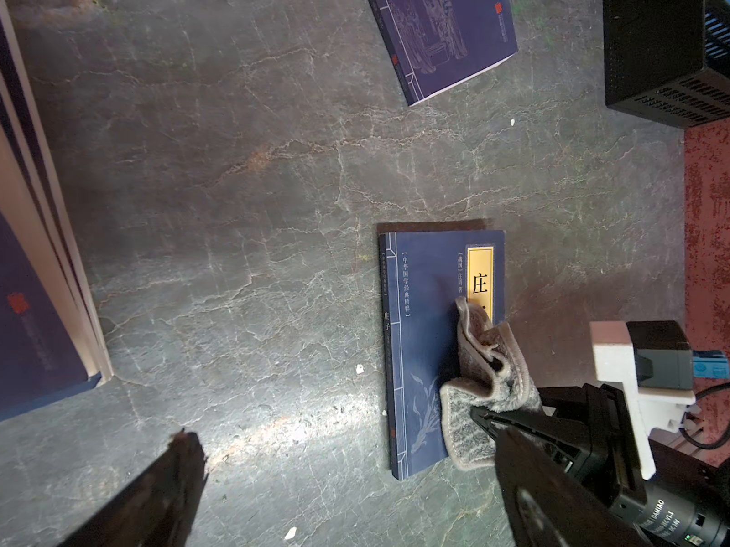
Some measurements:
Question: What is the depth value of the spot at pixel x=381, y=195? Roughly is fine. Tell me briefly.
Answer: From where the picture was taken, the spot at pixel x=381, y=195 is about 25cm away.

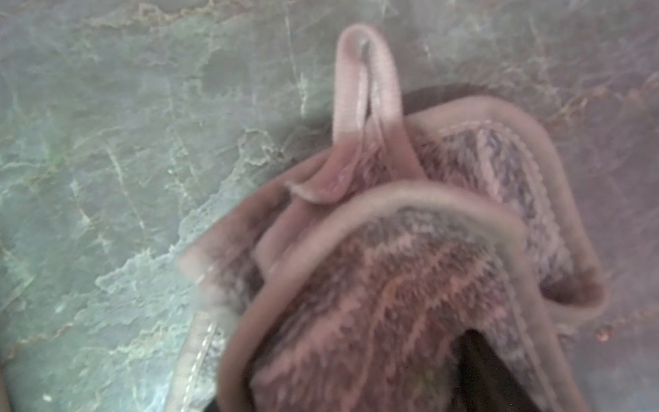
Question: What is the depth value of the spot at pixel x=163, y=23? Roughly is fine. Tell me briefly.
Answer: From where the picture was taken, the spot at pixel x=163, y=23 is about 10cm away.

